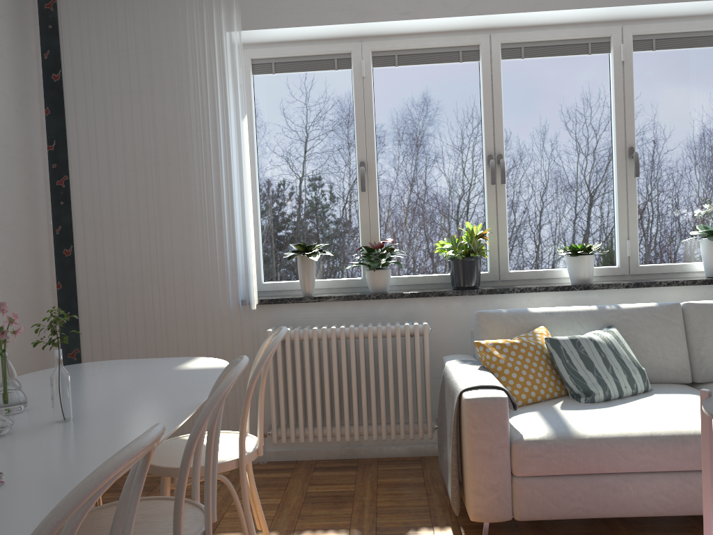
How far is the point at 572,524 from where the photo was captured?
8.41 feet

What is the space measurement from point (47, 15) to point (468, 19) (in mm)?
2382

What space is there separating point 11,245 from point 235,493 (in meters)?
2.04

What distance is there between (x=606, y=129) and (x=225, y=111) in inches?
87.2

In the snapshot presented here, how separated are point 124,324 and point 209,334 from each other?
1.61ft

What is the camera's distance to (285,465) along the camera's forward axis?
3.46m

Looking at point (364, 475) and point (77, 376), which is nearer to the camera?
point (77, 376)

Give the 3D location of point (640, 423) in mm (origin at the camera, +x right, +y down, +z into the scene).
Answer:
(1112, 568, 2420)

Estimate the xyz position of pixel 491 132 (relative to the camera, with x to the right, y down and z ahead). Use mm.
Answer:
(795, -863, 3644)

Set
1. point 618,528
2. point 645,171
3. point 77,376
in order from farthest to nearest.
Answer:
point 645,171 → point 618,528 → point 77,376

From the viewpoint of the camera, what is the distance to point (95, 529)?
5.03 feet

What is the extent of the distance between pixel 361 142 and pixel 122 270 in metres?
1.56

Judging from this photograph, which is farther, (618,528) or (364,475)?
(364,475)

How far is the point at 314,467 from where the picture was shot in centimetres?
340

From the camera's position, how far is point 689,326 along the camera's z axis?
3105 millimetres

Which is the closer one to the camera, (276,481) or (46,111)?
(276,481)

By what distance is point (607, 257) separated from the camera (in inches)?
145

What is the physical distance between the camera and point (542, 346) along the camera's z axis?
2907mm

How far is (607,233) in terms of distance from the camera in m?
3.68

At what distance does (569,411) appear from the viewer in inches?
102

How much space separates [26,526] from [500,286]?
299cm

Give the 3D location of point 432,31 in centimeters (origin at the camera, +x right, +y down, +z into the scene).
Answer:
(45, -145, 362)

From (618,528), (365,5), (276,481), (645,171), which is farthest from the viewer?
(645,171)
